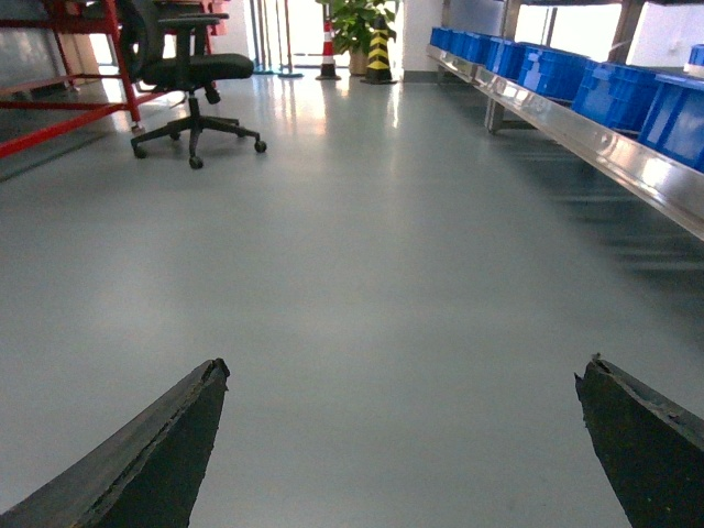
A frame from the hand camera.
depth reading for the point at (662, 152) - 1.011 metres
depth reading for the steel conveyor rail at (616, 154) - 1.121 metres
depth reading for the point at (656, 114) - 1.039 metres
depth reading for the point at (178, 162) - 2.126 metres
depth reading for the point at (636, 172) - 1.041 metres
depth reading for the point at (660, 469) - 0.075 metres
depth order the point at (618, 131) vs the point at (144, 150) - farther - the point at (144, 150)
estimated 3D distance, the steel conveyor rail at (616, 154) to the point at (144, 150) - 2.053 metres
